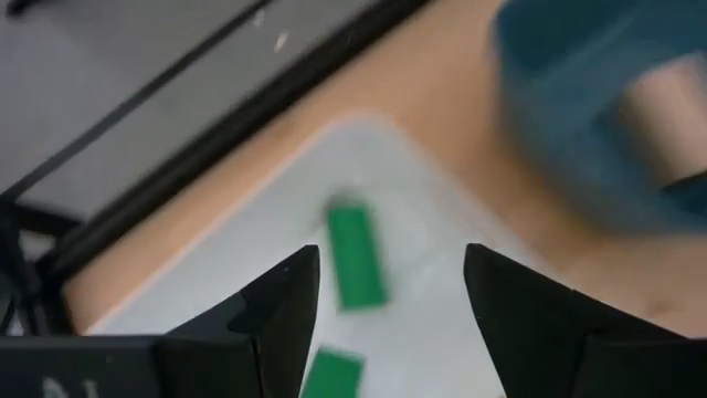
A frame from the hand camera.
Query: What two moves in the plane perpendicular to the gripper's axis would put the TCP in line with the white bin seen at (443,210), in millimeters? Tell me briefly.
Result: Move the gripper 45 millimeters right and 28 millimeters down.
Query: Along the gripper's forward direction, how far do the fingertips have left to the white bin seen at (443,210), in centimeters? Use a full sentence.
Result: Measured along the approach axis, the fingertips are short of the white bin seen at (443,210) by 11.9 centimeters.
